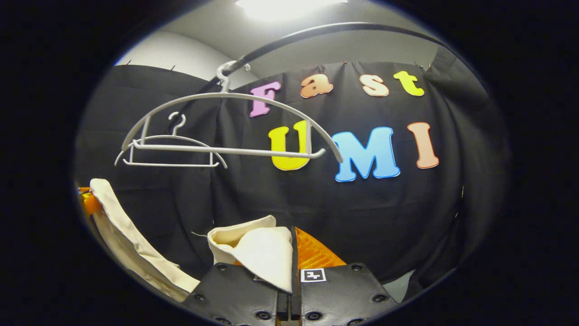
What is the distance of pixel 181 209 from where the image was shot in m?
0.716

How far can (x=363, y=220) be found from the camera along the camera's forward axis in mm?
625

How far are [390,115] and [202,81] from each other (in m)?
1.492

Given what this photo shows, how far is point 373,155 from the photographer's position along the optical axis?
65.2cm

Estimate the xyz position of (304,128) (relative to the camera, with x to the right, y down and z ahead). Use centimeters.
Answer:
(7.9, -25.7, 82.7)

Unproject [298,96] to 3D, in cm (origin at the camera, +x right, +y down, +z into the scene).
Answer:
(5.3, -53.6, 86.7)

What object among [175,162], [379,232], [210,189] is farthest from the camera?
[210,189]

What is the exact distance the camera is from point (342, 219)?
66.5cm

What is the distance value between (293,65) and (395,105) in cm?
227.4

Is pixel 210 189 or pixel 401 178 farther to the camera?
pixel 210 189

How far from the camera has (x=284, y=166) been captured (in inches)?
32.43

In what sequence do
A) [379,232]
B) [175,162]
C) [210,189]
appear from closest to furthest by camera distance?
[379,232] < [175,162] < [210,189]

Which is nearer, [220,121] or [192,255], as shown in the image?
[192,255]

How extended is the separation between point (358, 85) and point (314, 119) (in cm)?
40.9

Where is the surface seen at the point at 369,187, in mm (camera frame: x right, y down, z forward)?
(397, 118, 643)

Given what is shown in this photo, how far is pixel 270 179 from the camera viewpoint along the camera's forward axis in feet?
2.765

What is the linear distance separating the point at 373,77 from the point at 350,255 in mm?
1256

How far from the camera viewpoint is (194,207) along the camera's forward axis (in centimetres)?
80.1

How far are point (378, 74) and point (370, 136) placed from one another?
1.875 feet

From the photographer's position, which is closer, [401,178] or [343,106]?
[401,178]

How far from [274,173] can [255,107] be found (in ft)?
1.990

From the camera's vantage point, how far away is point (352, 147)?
2.300 ft

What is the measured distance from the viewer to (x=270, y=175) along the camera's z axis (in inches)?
33.36
